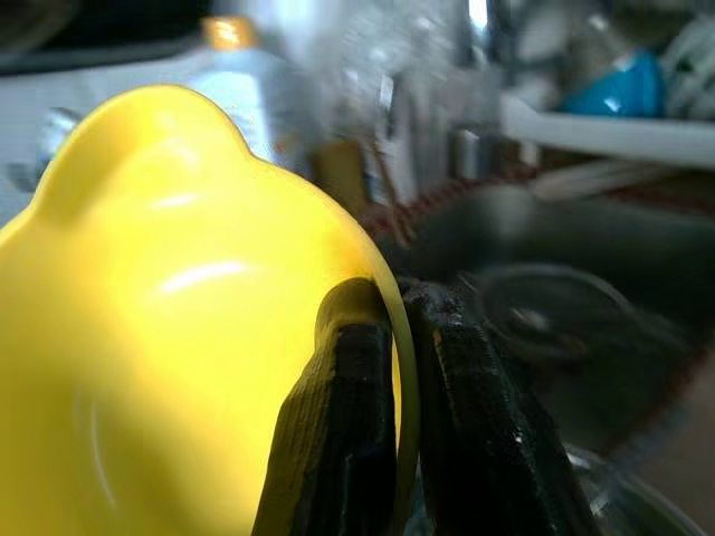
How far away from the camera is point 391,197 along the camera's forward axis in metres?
0.557

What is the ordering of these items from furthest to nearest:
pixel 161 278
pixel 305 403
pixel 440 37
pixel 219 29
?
pixel 440 37 → pixel 219 29 → pixel 161 278 → pixel 305 403

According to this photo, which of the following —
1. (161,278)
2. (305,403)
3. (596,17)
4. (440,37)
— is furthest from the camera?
(596,17)

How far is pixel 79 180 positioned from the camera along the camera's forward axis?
0.403 ft

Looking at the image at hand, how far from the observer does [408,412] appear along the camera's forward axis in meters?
0.073

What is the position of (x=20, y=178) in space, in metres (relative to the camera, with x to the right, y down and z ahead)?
(-0.224, -0.057, 0.293)

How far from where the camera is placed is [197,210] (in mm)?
133

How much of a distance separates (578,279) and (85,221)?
55.8 cm

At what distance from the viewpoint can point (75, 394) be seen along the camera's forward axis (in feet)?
0.446

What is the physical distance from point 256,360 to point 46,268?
0.067m

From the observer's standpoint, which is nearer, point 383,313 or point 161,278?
point 383,313

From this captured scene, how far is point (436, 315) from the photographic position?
0.078 meters

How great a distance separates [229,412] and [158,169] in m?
0.073

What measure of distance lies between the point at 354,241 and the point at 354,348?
0.030m

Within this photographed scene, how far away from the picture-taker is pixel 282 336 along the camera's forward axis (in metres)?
0.127

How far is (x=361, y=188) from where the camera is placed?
562mm

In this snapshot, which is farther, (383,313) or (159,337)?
(159,337)

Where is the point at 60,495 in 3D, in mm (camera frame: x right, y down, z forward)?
(-85, 65, 126)

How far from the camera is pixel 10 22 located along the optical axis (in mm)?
293

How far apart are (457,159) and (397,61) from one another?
204 millimetres

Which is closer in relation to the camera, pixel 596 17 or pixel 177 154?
pixel 177 154

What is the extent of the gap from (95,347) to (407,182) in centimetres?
46.3

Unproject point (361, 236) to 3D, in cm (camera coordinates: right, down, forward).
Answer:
(0.0, -0.6, 9.1)
